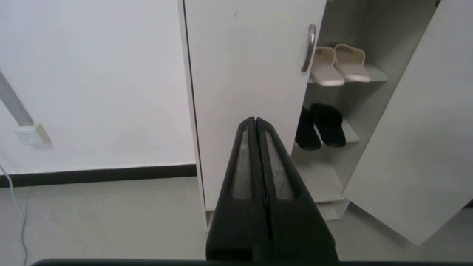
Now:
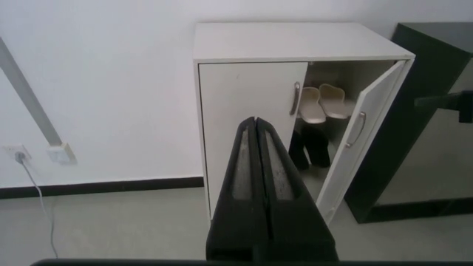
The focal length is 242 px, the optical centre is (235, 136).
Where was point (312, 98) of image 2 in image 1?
[326, 61]
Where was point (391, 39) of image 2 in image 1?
out of view
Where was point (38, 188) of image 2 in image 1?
[9, 177]
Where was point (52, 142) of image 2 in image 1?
[21, 121]
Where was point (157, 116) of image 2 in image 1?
[142, 89]
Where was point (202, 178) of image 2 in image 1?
[194, 166]
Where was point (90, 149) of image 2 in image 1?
[67, 130]
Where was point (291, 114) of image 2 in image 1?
[303, 72]
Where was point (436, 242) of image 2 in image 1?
[466, 238]
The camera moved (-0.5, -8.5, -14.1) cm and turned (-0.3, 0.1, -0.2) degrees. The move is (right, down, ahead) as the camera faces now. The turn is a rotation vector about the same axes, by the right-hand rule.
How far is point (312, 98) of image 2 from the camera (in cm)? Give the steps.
In image 1: (326, 61)
Lens distortion: small
Without the rotation = (326, 61) rotated by (0.3, -0.1, 0.2) degrees = (326, 60)
Shift in y = 60 − 98 = -38 px
Pixels from centre = 60 − 136 = -76 px
Depth = (focal length × move down − pixels from centre × move ahead) ÷ shift = (242 × (-8.5) − (-76) × (-14.1)) ÷ (-38) = (-2057 − 1071.6) ÷ (-38) = -3128.6 ÷ (-38) = 82.3 cm
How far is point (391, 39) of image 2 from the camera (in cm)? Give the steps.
In image 1: out of view, so can't triangulate
Depth by eye ≈ 89.0 cm
